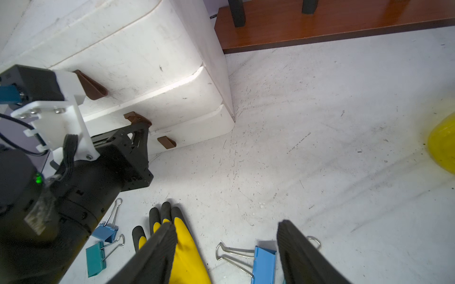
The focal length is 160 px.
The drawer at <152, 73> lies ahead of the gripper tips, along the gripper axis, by 14.4 cm.
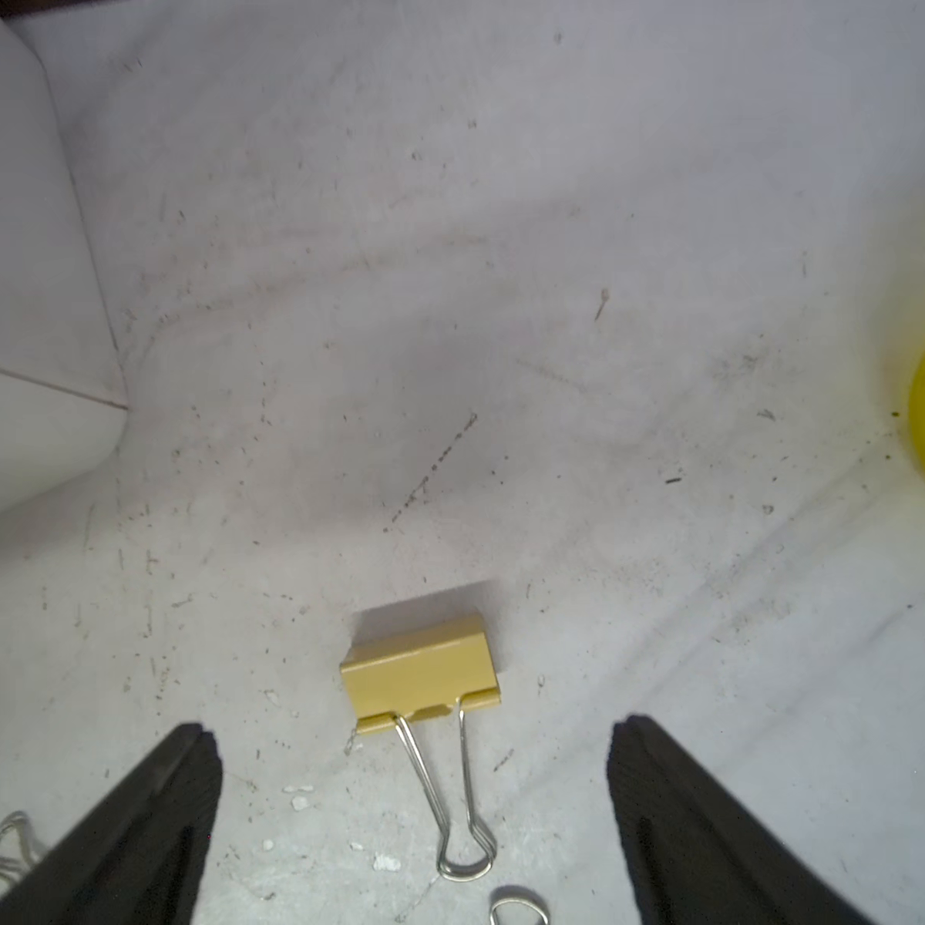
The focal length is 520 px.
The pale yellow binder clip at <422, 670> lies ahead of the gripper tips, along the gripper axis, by 6.5 cm.
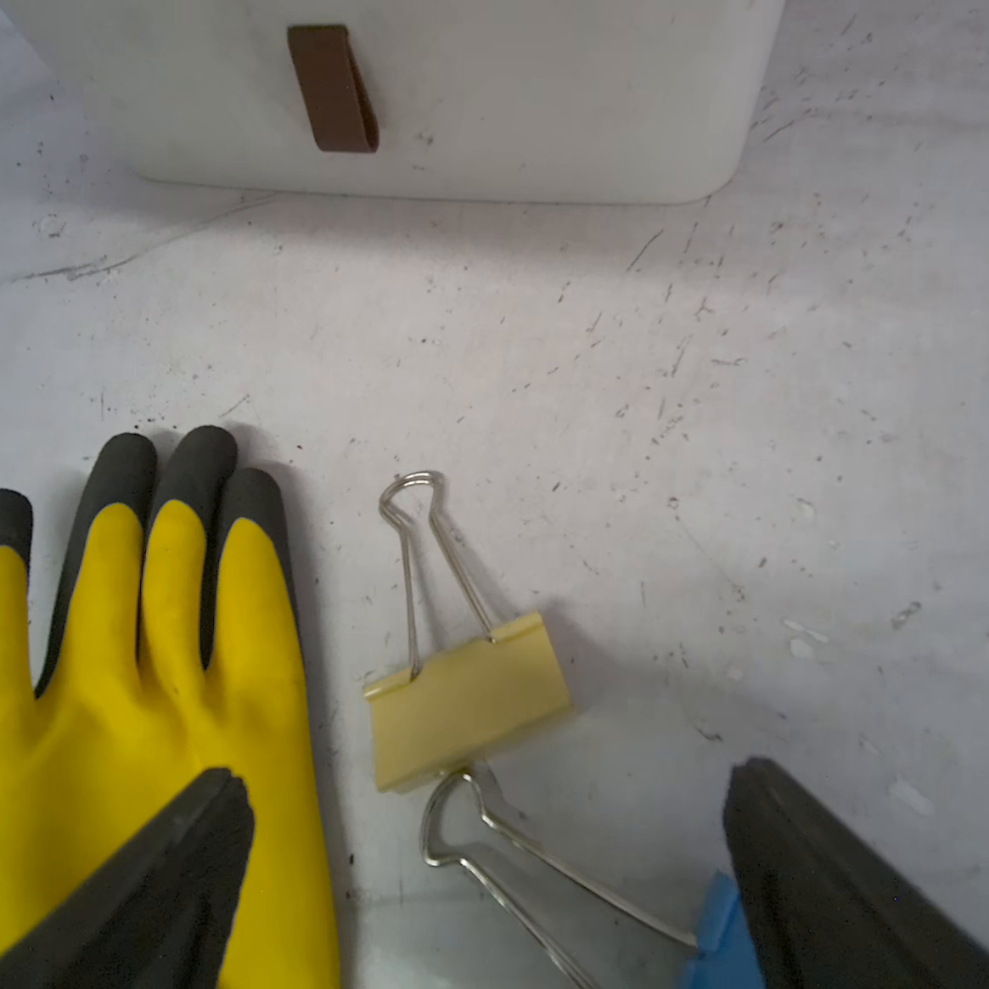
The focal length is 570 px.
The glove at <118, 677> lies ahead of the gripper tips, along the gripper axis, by 4.9 cm.
